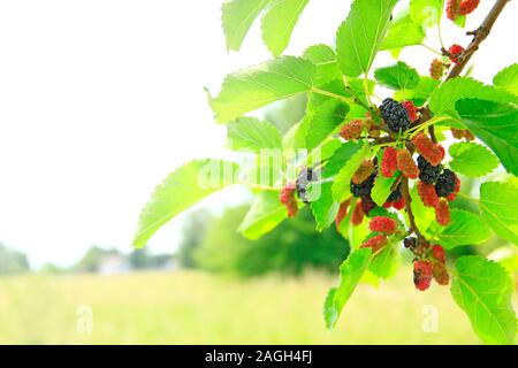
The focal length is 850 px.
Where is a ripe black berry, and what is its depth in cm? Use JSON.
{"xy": [395, 115], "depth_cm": 52.9}
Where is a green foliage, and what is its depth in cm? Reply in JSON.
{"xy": [261, 86], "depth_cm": 54.4}
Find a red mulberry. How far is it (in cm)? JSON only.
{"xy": [428, 148], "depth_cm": 53.0}
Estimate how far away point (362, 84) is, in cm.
56.6
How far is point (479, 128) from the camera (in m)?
0.490
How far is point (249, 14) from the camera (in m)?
0.557
